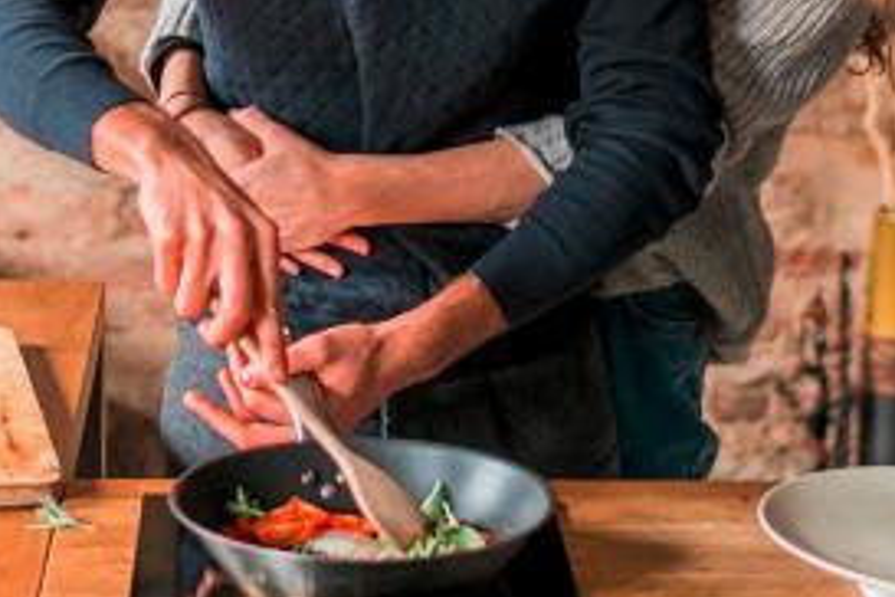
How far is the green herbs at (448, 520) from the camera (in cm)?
179.6
